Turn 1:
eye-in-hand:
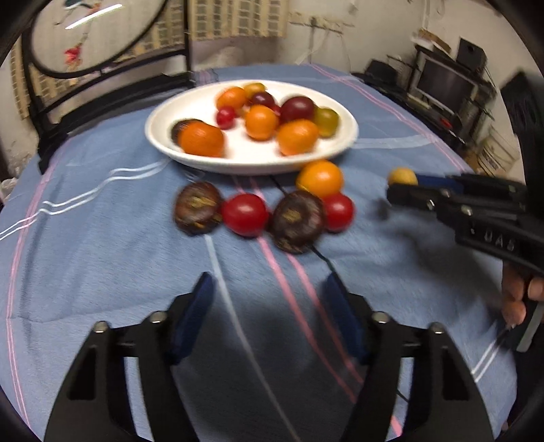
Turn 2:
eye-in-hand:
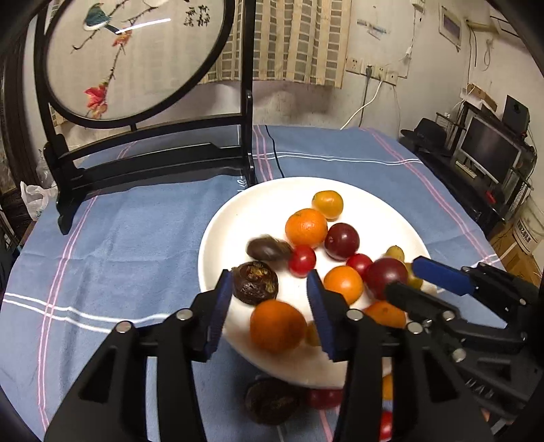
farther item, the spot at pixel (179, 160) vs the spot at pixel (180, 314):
spot at pixel (179, 160)
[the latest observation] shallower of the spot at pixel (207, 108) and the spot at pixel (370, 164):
spot at pixel (370, 164)
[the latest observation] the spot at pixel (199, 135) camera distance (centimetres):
44.7
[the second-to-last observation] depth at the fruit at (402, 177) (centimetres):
13.2
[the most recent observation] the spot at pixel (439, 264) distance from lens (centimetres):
11.7
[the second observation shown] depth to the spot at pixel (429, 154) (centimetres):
86.7
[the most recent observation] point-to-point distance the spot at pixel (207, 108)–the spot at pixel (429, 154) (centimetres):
119.1
